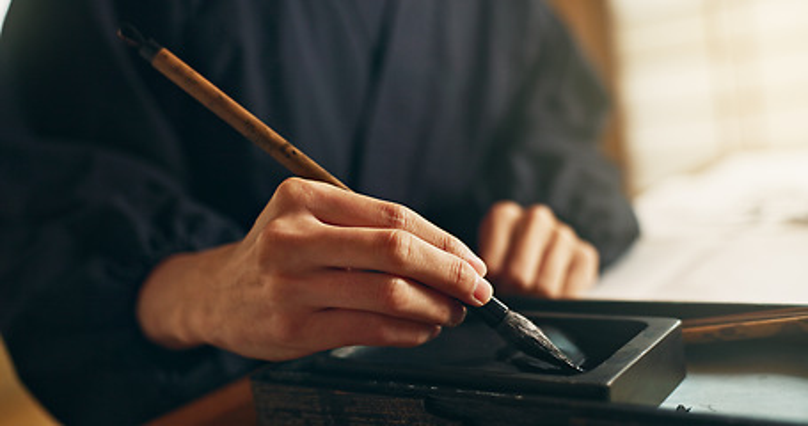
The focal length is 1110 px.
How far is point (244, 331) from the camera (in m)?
0.52
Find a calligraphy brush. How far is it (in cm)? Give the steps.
Position in the image: (313, 171)
Endpoints: (121, 29), (579, 370)
Span in the image = sqrt((579 - 121)**2 + (370 - 29)**2) = 571 px
Actual span ~ 25.0 cm
Depth = focal length * actual span / span in the image = 1110 * 25.0 / 571 = 48.6 cm
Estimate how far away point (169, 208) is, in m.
0.66
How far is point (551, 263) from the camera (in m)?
0.71
